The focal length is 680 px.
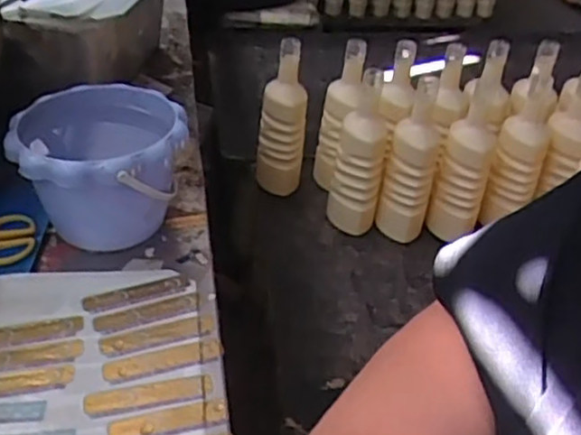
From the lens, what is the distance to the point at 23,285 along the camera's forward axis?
22.91 inches

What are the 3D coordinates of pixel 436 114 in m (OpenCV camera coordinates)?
(0.232, -0.164, 1.098)

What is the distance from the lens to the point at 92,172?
0.54 meters

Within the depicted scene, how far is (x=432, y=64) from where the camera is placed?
1.75 metres

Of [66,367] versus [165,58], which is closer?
[66,367]

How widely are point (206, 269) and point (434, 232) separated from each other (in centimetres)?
57.6

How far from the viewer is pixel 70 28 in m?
0.71

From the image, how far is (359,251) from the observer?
1.08 m

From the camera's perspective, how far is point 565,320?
11.84 inches

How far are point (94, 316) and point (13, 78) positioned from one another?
36.3cm

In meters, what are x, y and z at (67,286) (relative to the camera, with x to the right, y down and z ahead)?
(-0.195, 0.060, 0.589)

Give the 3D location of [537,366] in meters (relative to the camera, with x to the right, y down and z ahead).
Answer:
(0.112, 0.068, 0.316)

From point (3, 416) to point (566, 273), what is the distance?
15.28 inches

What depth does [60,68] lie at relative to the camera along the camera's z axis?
0.77 m

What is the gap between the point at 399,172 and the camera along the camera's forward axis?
1039mm

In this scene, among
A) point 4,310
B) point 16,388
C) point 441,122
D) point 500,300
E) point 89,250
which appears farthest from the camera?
point 441,122

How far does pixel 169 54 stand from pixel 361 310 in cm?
47.3

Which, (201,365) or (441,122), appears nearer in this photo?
(201,365)

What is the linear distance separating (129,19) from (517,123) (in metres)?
0.60

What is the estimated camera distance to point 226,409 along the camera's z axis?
49.8cm

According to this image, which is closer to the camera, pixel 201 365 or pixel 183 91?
pixel 201 365

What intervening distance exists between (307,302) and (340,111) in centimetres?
34.1

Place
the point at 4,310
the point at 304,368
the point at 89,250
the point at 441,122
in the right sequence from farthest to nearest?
the point at 441,122 → the point at 304,368 → the point at 89,250 → the point at 4,310
